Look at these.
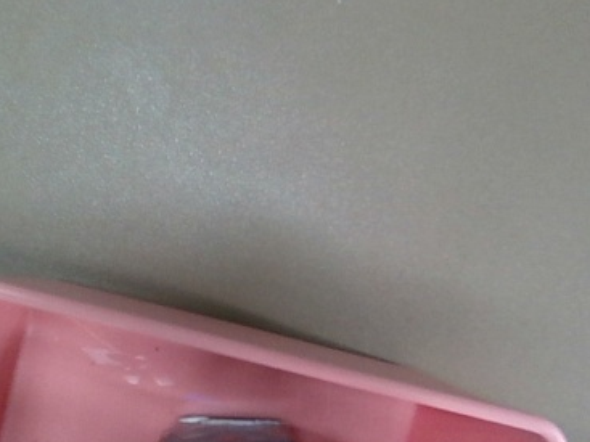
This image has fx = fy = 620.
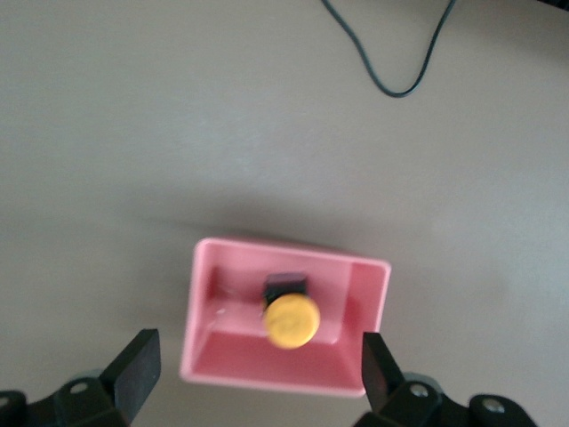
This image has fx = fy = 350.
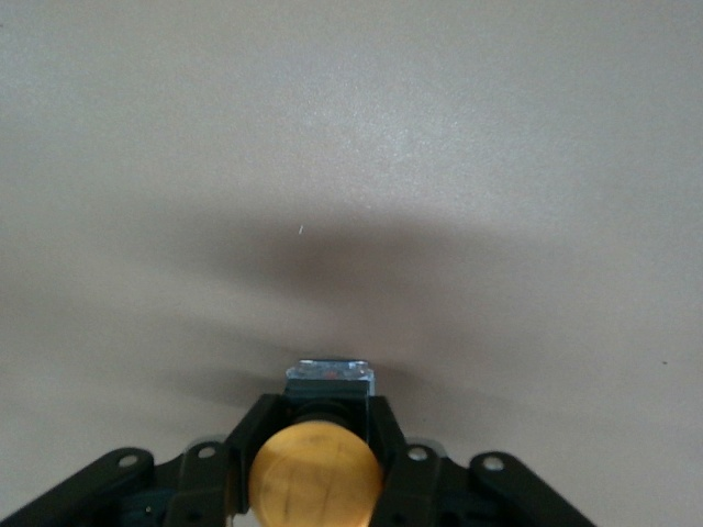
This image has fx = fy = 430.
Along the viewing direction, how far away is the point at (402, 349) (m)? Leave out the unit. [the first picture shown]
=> 0.202
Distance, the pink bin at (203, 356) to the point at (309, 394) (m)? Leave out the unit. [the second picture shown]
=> 0.126
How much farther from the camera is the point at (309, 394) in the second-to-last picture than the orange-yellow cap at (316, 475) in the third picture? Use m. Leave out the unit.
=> 0.221
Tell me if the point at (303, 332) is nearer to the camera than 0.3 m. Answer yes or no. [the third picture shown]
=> Yes
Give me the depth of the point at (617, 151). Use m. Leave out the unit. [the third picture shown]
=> 0.173
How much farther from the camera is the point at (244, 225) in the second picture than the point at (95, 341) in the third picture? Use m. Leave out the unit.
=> 0.120
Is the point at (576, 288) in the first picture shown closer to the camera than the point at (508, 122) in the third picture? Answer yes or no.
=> No
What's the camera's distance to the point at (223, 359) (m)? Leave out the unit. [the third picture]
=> 0.196
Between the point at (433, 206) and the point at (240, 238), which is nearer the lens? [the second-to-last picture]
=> point at (240, 238)
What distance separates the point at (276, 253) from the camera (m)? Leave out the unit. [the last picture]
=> 0.187
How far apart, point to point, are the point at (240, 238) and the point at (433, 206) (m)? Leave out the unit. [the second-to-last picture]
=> 0.188
